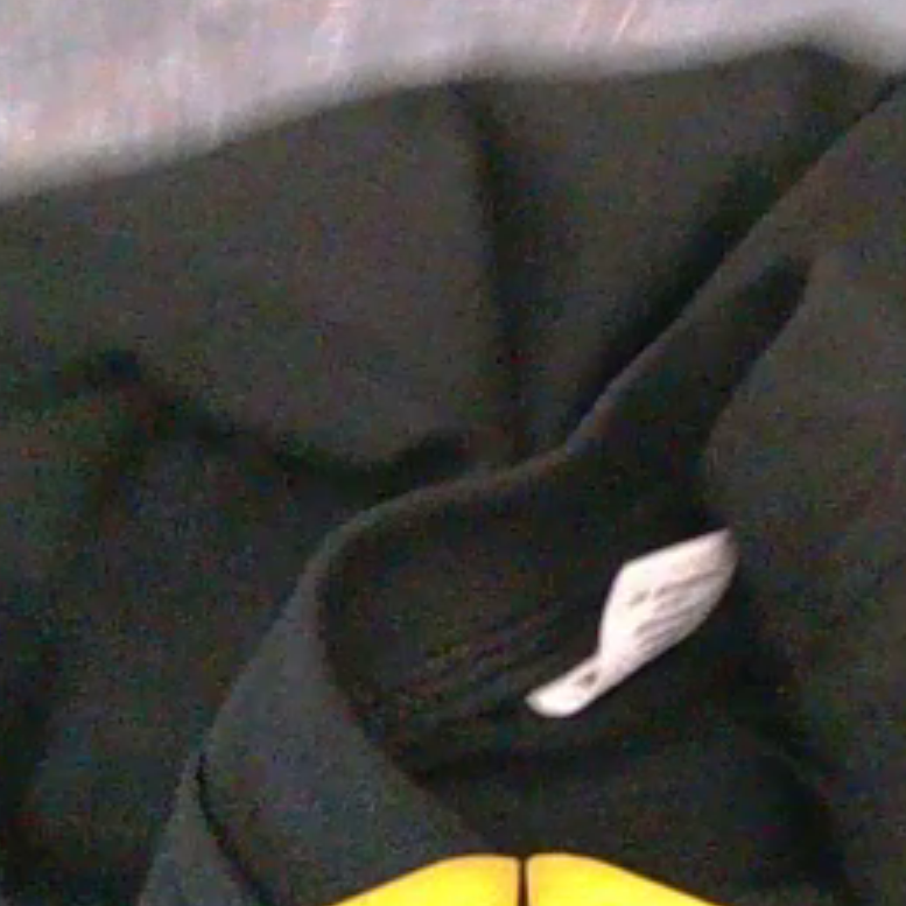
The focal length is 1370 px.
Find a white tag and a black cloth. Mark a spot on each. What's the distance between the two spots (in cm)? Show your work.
White tag: pixel (662, 596), depth ≈ 18.3 cm
Black cloth: pixel (134, 603), depth ≈ 19.5 cm
Gap in the image plane ≈ 7.4 cm
Depth gap = 19.5 − 18.3 = 1.2 cm
Total distance = √(gap in the image plane² + depth gap²) = √(7.4² + 1.2²) = 7.5 cm
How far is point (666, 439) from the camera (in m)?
0.179
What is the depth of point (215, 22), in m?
0.257
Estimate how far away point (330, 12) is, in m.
0.256
